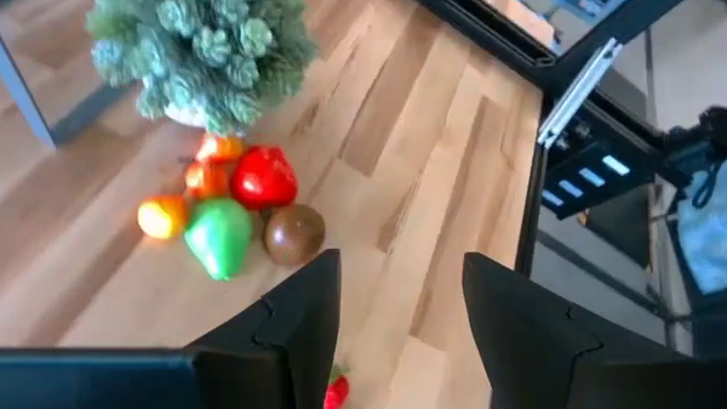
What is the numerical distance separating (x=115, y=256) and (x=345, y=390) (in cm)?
18.7

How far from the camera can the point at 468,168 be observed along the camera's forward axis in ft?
1.475

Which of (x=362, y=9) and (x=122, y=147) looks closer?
(x=122, y=147)

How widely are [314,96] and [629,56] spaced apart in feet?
10.637

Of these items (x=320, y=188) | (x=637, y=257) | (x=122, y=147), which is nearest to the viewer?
(x=122, y=147)

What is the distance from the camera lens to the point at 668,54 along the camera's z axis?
305.8cm

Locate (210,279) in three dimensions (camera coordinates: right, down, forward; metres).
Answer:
(-0.114, 0.056, 0.292)

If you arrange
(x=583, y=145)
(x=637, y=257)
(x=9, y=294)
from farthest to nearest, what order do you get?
(x=637, y=257), (x=583, y=145), (x=9, y=294)

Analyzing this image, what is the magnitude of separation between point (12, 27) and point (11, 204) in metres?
0.152

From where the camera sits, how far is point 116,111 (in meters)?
0.314

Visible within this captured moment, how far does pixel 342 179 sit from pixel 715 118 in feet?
1.882

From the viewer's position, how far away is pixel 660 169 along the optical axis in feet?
1.984

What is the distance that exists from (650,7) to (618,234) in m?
1.783

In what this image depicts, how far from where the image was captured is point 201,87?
235mm

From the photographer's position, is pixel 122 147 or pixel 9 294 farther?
pixel 122 147

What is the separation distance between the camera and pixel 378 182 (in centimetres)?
39.0

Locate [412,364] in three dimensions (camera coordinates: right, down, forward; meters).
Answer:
(0.041, 0.134, 0.328)

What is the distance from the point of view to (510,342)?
76 mm

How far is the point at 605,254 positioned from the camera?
182.8 centimetres

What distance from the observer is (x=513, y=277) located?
8.5cm

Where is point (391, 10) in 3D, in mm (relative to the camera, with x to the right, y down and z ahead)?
(37, -254, 512)

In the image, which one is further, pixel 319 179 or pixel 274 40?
pixel 319 179

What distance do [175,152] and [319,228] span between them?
5.27 inches
